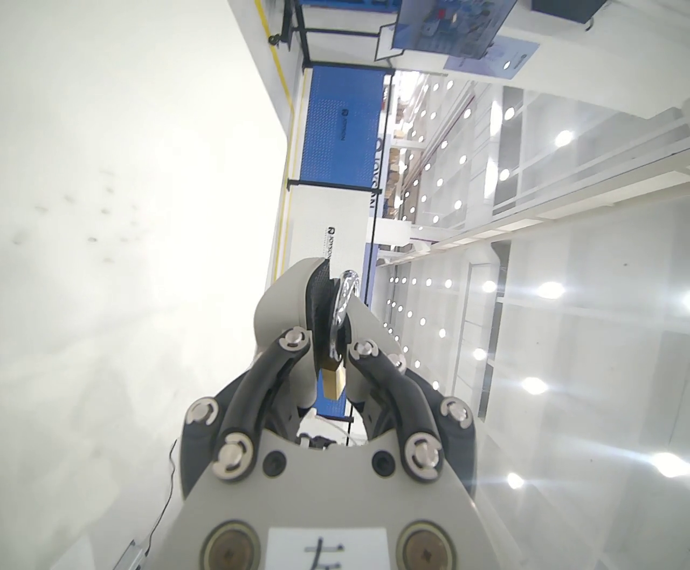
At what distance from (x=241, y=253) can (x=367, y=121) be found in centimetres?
324.7

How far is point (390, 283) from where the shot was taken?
1059.2 cm

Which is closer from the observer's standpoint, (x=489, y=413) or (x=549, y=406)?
(x=549, y=406)

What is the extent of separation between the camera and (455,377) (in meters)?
8.023

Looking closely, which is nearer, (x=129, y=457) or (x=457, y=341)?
(x=129, y=457)

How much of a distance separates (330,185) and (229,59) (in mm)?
2949

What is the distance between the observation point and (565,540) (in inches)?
176.31

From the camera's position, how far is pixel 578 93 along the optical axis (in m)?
2.757

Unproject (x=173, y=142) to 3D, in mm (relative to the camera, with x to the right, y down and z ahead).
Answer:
(-168, -149, 259)

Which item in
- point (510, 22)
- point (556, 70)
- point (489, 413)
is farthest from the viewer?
point (489, 413)

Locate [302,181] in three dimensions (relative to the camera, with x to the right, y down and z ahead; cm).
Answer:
(-40.5, -128.7, 316.7)

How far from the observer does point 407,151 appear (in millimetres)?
8947

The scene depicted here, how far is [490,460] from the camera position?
6428mm

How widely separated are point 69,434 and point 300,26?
3.584m

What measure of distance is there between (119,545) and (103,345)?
0.267m

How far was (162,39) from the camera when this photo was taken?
214mm

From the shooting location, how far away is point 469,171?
7.167 meters

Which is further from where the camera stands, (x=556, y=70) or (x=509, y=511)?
(x=509, y=511)

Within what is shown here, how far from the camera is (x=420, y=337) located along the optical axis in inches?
382.00

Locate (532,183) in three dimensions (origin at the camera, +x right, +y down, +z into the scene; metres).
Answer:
(4.464, -2.294, 5.607)

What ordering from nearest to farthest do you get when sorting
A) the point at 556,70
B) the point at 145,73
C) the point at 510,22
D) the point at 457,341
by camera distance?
the point at 145,73
the point at 510,22
the point at 556,70
the point at 457,341

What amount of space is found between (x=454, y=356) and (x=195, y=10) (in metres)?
9.201

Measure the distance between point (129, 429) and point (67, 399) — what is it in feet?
0.339
